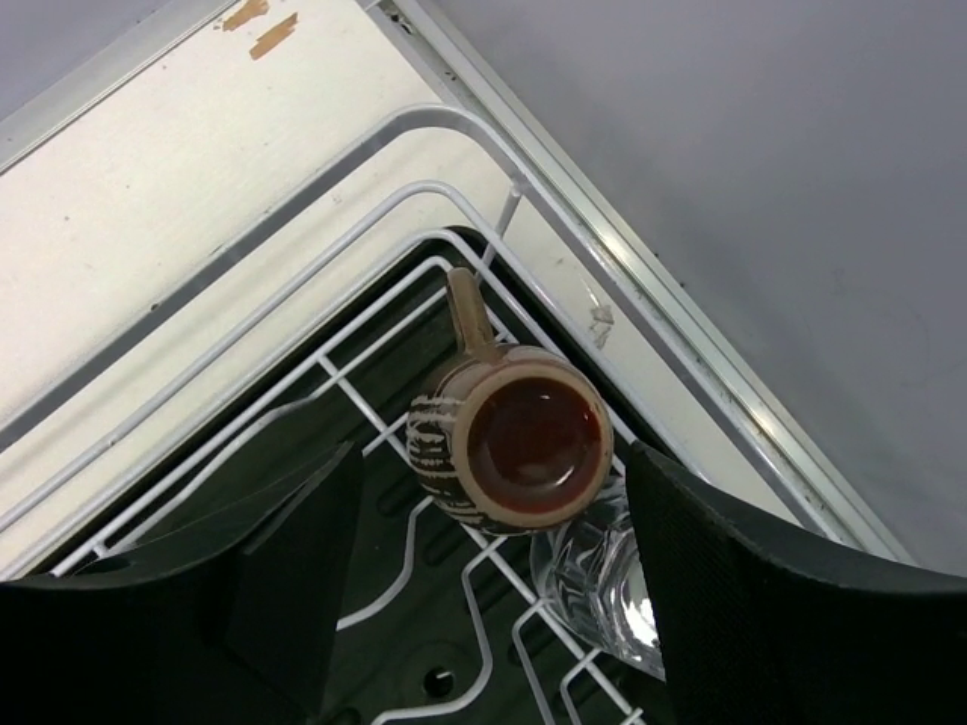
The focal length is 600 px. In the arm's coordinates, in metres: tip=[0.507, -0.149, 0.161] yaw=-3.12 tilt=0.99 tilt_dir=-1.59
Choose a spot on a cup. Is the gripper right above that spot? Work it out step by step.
Cup: pixel (508, 426)
Where the gripper would land: (489, 443)
Offset right in the image ≈ 0.005 m
Offset up in the image ≈ 0.004 m
Image right, in the arm's axes = (cos(yaw), sin(yaw)) = (cos(-3.12), sin(-3.12)) = (-1.000, -0.022)
Image up, in the arm's axes = (-sin(yaw), cos(yaw)) = (0.022, -1.000)
Move = offset right * image right + offset up * image up = 0.005 * (-1.000, -0.022) + 0.004 * (0.022, -1.000) = (-0.005, -0.004) m
Goal = tip + move = (0.507, -0.149) + (-0.005, -0.004) = (0.502, -0.153) m
Length of the move = sqrt((-0.005)^2 + (-0.004)^2) = 0.006 m
Lined up (within 0.02 m)? 0.006 < 0.02, so yes
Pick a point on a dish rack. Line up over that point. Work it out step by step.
Dish rack: pixel (321, 366)
Where the gripper would land: (489, 443)
Offset right in the image ≈ -0.068 m
Offset up in the image ≈ 0.031 m
Image right, in the arm's axes = (cos(yaw), sin(yaw)) = (cos(-3.12), sin(-3.12)) = (-1.000, -0.022)
Image up, in the arm's axes = (-sin(yaw), cos(yaw)) = (0.022, -1.000)
Move = offset right * image right + offset up * image up = -0.068 * (-1.000, -0.022) + 0.031 * (0.022, -1.000) = (0.069, -0.030) m
Goal = tip + move = (0.507, -0.149) + (0.069, -0.030) = (0.576, -0.179) m
Length of the move = sqrt(0.069^2 + (-0.030)^2) = 0.075 m
Lined up before the move (within 0.02 m)? 0.075 >= 0.02, so no
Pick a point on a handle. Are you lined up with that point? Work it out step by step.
Handle: pixel (469, 310)
Where the gripper would land: (489, 443)
Offset right in the image ≈ -0.005 m
Offset up in the image ≈ 0.041 m
Image right, in the arm's axes = (cos(yaw), sin(yaw)) = (cos(-3.12), sin(-3.12)) = (-1.000, -0.022)
Image up, in the arm's axes = (-sin(yaw), cos(yaw)) = (0.022, -1.000)
Move = offset right * image right + offset up * image up = -0.005 * (-1.000, -0.022) + 0.041 * (0.022, -1.000) = (0.006, -0.041) m
Goal = tip + move = (0.507, -0.149) + (0.006, -0.041) = (0.513, -0.190) m
Length of the move = sqrt(0.006^2 + (-0.041)^2) = 0.041 m
Lined up (within 0.02 m)? 0.041 >= 0.02, so no
